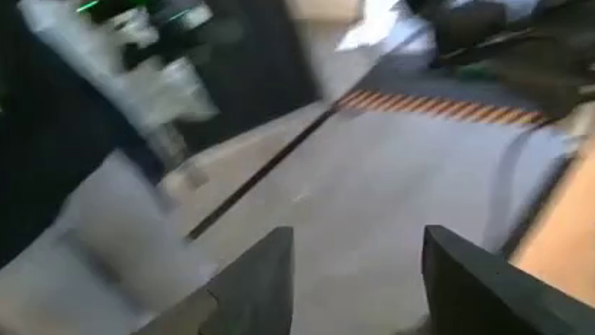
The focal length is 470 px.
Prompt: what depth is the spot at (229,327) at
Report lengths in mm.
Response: 62 millimeters

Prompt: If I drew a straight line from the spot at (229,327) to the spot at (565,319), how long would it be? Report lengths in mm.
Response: 46 millimeters

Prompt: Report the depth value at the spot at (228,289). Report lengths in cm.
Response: 7.4 centimeters

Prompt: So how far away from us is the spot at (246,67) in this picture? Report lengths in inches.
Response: 86.0 inches

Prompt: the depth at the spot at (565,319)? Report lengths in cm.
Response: 6.3 centimeters

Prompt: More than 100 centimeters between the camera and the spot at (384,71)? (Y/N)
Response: Y

